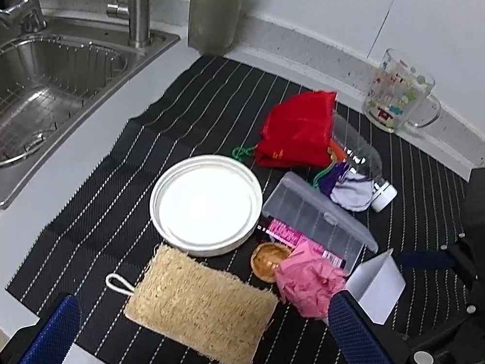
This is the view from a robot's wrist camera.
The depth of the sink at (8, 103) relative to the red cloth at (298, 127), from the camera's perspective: farther.
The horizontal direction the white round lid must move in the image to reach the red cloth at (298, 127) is right.
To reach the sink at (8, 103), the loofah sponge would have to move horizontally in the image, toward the left.
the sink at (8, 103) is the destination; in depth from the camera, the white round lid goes farther
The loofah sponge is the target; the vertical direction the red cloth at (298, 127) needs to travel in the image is down.
